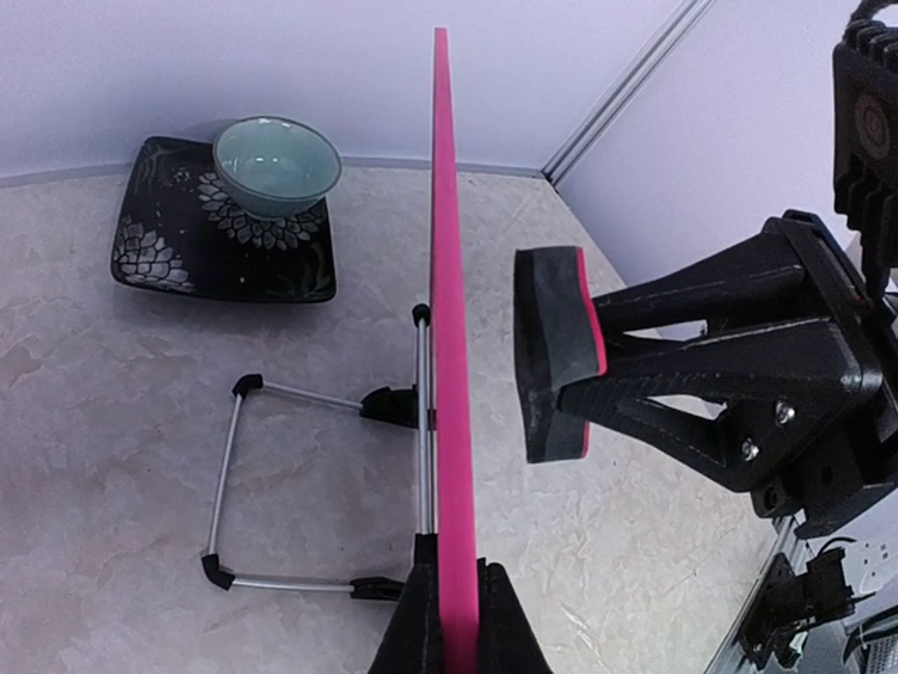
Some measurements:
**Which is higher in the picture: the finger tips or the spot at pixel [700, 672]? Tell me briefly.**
The finger tips are higher in the picture.

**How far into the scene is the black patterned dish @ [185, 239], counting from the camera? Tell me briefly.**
About 381 mm.

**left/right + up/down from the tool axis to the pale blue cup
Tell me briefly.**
About 164 mm left and 41 mm up.

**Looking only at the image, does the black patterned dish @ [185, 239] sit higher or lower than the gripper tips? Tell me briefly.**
The black patterned dish @ [185, 239] is higher in the image.

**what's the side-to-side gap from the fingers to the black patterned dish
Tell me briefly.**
Should be 228 mm left.

